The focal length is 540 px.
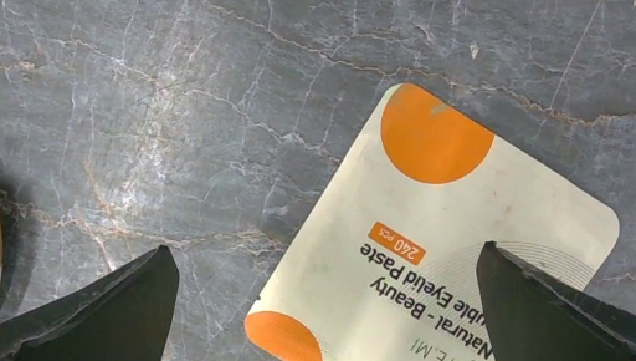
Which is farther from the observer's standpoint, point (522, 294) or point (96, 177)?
point (96, 177)

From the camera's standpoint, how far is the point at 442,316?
196 mm

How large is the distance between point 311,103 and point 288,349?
93 millimetres

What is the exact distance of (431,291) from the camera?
19.5 centimetres

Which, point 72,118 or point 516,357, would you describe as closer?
point 516,357

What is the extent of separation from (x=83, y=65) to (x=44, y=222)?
0.062m

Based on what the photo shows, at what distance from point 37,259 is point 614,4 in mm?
231

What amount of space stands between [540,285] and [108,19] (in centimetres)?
17.0

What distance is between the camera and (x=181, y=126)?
7.83 inches

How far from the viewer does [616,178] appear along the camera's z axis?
189mm

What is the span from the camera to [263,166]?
198mm

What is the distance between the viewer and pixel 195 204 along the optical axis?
0.202 meters

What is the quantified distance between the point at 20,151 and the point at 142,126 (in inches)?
1.91

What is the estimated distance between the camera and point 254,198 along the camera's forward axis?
0.200 m

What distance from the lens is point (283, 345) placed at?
20.4 centimetres

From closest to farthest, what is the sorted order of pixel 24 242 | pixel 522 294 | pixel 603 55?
pixel 522 294
pixel 603 55
pixel 24 242

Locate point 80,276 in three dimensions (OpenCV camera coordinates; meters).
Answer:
(-0.092, 0.037, 0.208)

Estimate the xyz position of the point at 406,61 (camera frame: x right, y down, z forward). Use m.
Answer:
(0.031, -0.042, 0.190)

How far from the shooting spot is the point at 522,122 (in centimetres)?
19.0

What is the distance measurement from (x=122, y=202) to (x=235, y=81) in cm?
6.3

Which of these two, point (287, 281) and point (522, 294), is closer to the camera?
point (522, 294)

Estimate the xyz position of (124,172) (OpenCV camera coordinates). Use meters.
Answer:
(-0.072, -0.003, 0.202)

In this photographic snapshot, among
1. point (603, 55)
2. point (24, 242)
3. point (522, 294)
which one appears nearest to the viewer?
point (522, 294)
